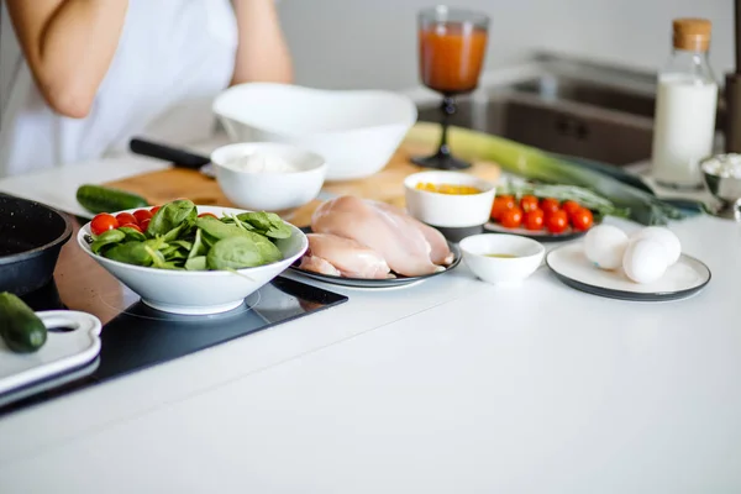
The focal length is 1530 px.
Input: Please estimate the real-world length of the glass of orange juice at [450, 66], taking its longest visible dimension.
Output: Around 0.23 m.
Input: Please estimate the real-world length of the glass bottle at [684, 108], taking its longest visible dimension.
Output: Around 0.23 m.
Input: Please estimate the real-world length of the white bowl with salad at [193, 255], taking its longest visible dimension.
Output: Around 0.22 m.
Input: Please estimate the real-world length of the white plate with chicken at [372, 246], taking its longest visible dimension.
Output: Around 0.17 m.
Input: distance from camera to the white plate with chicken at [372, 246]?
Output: Around 1.66 m.
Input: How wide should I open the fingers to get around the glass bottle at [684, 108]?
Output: Around 0.08 m.
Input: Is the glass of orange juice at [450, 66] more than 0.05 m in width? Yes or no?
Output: Yes.
